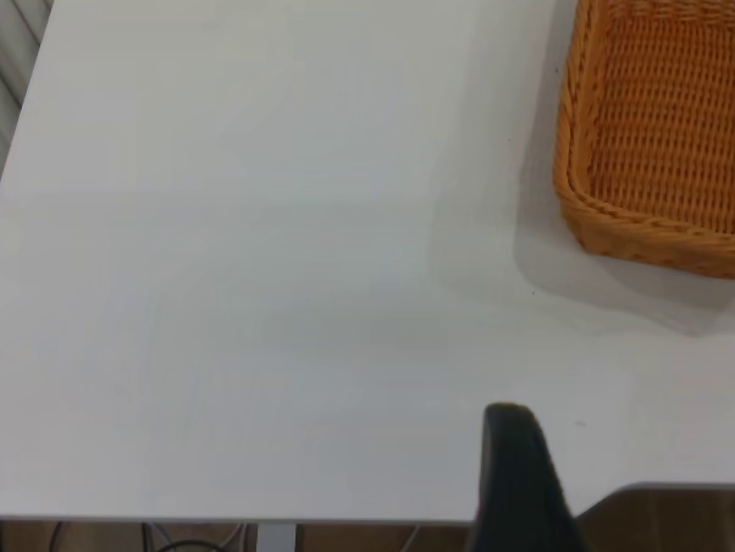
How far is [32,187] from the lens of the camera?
0.564m

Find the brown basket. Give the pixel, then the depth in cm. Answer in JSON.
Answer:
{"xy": [663, 143], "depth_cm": 55.9}

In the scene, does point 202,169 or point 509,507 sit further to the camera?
point 202,169

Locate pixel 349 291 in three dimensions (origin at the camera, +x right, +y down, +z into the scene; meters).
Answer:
(-0.012, 0.011, 0.520)

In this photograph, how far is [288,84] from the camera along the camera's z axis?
0.601 meters

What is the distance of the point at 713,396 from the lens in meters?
0.480

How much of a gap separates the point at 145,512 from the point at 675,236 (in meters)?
0.353

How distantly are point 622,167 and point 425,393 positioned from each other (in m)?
0.227

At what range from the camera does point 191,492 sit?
46.2 cm

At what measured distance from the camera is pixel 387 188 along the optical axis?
0.556m

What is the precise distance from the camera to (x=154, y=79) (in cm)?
60.6

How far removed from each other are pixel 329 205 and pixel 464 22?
0.677ft

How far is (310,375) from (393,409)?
0.059 meters

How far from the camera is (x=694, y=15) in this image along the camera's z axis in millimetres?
611

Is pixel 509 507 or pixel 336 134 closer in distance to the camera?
pixel 509 507

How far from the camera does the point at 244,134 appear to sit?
58.1 cm

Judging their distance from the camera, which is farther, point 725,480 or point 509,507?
point 725,480

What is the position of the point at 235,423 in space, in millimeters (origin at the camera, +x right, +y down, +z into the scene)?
(-85, 95, 481)
